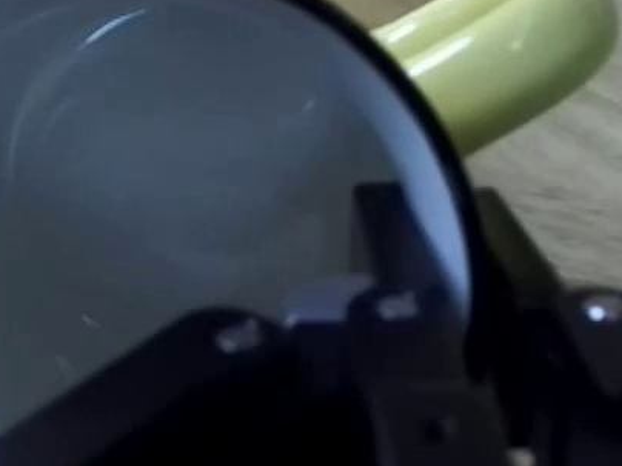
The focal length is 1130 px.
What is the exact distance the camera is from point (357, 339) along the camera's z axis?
0.12 m

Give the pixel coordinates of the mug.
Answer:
(103, 171)

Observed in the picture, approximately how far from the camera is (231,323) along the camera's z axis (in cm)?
12.2

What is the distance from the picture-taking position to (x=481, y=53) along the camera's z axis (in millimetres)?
175

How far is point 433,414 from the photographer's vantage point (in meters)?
0.10

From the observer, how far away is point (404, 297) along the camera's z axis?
0.429 feet

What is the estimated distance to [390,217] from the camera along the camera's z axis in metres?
0.16

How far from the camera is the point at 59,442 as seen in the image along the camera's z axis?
103mm

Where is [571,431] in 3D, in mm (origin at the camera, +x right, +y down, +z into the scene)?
(28, 21, 125)

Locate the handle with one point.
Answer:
[528,42]

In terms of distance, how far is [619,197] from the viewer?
24.0 centimetres
